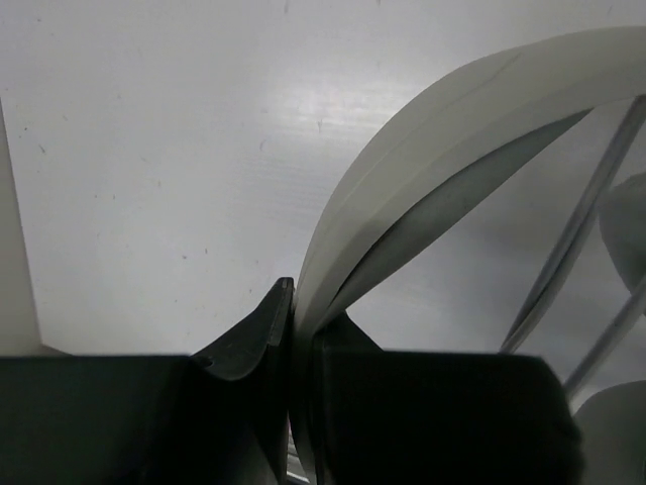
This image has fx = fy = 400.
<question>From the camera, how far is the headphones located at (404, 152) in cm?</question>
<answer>8.6 centimetres</answer>
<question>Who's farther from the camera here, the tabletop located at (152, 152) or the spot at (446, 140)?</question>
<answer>the tabletop located at (152, 152)</answer>
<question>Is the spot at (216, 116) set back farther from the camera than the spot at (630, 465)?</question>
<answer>yes</answer>
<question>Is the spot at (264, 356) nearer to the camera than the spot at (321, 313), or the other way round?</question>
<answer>the spot at (264, 356)</answer>
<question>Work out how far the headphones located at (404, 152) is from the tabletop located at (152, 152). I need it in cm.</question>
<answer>31.8 centimetres</answer>
